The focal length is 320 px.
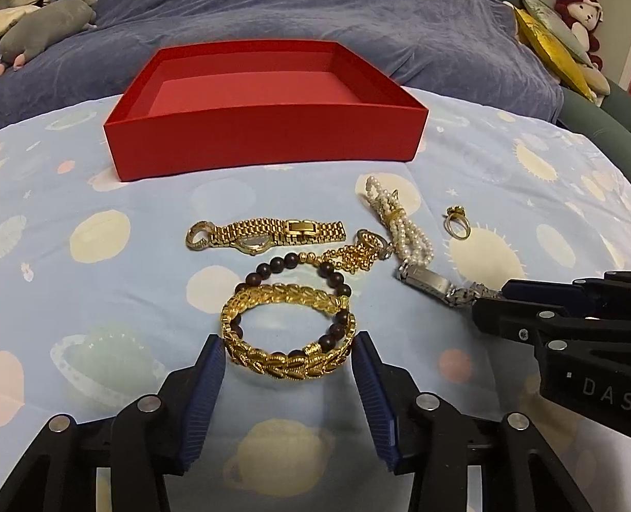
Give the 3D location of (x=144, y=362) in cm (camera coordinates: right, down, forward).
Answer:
(-7.7, 4.8, 12.3)

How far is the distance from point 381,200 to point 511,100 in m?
1.032

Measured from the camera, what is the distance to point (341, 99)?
13.04 inches

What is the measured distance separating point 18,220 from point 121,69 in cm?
70.9

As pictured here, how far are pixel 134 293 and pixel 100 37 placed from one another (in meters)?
0.980

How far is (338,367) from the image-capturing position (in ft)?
0.434

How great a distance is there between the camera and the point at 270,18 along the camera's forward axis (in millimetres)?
699

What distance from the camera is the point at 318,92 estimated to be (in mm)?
341

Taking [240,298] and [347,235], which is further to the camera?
[347,235]

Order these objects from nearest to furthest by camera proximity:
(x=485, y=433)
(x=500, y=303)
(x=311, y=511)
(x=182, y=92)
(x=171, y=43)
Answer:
(x=485, y=433), (x=311, y=511), (x=500, y=303), (x=182, y=92), (x=171, y=43)

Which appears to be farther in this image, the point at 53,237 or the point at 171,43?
the point at 171,43

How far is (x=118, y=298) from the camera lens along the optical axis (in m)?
0.142

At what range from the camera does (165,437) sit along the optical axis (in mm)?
62

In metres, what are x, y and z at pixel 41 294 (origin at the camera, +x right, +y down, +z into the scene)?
(-0.158, 0.021, 0.133)

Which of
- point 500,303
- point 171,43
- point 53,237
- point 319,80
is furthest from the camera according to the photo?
point 171,43

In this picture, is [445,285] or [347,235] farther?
[347,235]

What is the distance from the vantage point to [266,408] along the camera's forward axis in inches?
4.72

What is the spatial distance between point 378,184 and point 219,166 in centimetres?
11.2

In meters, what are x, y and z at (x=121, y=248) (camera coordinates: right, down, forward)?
(-0.114, -0.005, 0.163)

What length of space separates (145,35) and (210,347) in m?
0.925

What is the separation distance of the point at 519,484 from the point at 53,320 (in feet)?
0.665

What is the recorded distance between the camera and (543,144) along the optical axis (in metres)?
0.373

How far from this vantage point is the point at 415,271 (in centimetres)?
17.1
